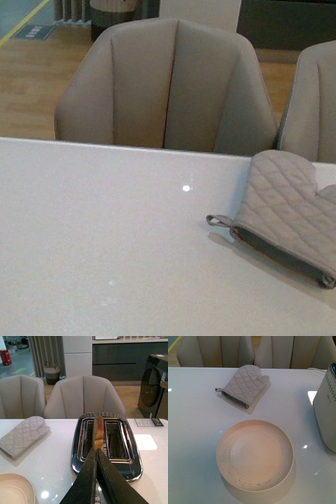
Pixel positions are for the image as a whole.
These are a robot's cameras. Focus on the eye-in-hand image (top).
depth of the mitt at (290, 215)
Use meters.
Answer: 0.61
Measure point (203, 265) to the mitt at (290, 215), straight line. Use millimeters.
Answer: 145
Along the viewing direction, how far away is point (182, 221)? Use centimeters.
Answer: 64
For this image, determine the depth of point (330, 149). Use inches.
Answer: 36
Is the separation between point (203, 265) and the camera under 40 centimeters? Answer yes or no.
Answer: no
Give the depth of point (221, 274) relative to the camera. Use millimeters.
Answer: 556
